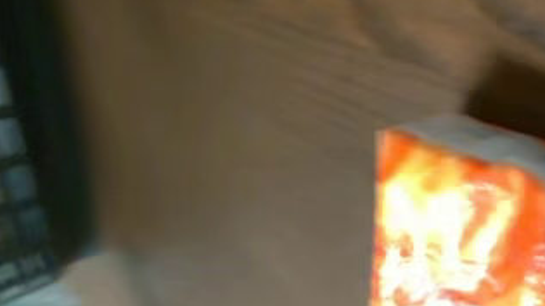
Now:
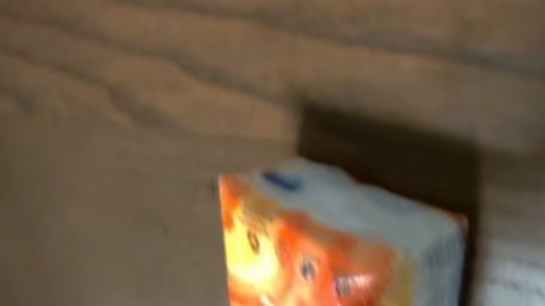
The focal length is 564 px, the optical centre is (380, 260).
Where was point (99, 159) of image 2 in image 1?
[308, 73]
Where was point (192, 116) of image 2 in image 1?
[461, 60]
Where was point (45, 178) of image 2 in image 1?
[229, 73]
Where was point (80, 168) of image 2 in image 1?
[278, 75]
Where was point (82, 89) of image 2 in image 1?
out of view
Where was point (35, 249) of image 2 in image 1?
[191, 139]
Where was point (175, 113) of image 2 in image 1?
[437, 50]
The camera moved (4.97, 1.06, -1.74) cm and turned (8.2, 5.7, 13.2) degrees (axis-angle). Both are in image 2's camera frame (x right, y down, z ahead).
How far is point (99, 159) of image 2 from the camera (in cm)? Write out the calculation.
Match in image 1: (308, 73)
Lens distortion: small
Corrected for the turn = (308, 73) rotated by (-8.2, -5.7, -13.2) degrees = (222, 183)
Parallax in x = 222 - 99 = 123 px
Pixels from centre = 222 - 380 = -158 px
Depth = (focal length * move right - pixels from centre * move ahead) / parallax = (564 * 4.97 - (-158) * (-1.74)) / 123 = (2803.08 - 274.92) / 123 = 2528.16 / 123 = 20.6 cm
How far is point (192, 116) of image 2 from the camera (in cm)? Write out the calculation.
Match in image 1: (461, 60)
Lens distortion: small
Corrected for the turn = (461, 60) rotated by (-8.2, -5.7, -13.2) degrees = (366, 141)
Parallax in x = 366 - 192 = 174 px
Pixels from centre = 366 - 380 = -14 px
Depth = (focal length * move right - pixels from centre * move ahead) / parallax = (564 * 4.97 - (-14) * (-1.74)) / 174 = (2803.08 - 24.36) / 174 = 2778.72 / 174 = 16.0 cm
